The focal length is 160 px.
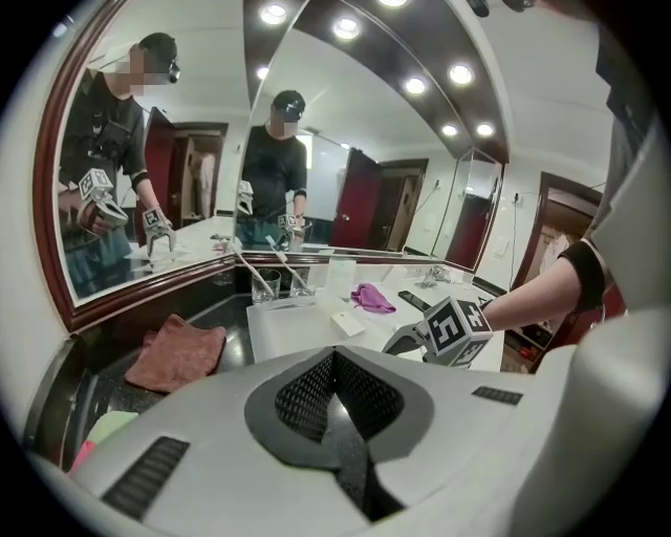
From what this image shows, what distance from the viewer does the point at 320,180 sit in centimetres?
217.7

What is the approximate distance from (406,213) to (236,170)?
2.219m

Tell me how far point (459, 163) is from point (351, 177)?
121.9cm

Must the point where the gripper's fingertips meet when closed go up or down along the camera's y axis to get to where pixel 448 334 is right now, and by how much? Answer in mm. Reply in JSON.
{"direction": "down", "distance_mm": 37}

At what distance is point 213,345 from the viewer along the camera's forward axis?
24.0cm

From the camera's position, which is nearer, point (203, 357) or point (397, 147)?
point (203, 357)

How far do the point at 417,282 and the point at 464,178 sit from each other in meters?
1.263

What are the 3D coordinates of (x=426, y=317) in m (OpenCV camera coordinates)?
(0.150, 0.080, 0.220)

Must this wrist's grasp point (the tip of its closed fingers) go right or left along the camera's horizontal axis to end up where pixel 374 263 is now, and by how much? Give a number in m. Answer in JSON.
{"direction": "right", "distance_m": 0.187}

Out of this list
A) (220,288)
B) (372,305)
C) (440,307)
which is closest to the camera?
(440,307)

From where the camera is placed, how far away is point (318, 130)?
1747mm

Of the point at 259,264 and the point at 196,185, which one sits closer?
the point at 259,264

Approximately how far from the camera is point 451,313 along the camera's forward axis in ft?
0.584

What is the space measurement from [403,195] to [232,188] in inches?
85.97

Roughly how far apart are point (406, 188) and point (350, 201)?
2.488ft

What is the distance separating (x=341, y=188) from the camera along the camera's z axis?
177.7 centimetres

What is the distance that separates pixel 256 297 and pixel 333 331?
223 mm

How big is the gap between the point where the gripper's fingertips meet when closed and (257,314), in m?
0.284

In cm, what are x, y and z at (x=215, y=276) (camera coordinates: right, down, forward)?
(-28.2, 2.5, 33.5)

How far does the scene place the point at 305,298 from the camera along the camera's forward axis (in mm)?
412

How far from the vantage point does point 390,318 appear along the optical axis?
19.55 inches

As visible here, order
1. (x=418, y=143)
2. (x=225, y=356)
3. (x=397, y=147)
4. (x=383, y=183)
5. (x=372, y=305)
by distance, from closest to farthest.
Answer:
(x=225, y=356)
(x=372, y=305)
(x=418, y=143)
(x=397, y=147)
(x=383, y=183)

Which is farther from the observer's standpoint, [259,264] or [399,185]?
[399,185]

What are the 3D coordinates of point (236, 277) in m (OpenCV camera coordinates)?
(-0.265, 0.031, 0.404)

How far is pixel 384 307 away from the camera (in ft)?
1.688

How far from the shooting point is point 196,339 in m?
0.237

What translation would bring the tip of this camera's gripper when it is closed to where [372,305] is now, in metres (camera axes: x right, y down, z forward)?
(0.134, 0.082, 0.410)
